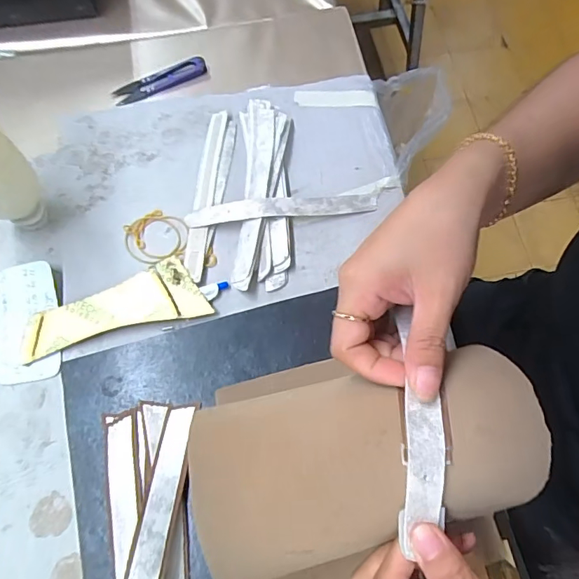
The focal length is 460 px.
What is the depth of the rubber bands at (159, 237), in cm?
42.5
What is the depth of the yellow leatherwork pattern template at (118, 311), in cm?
39.9
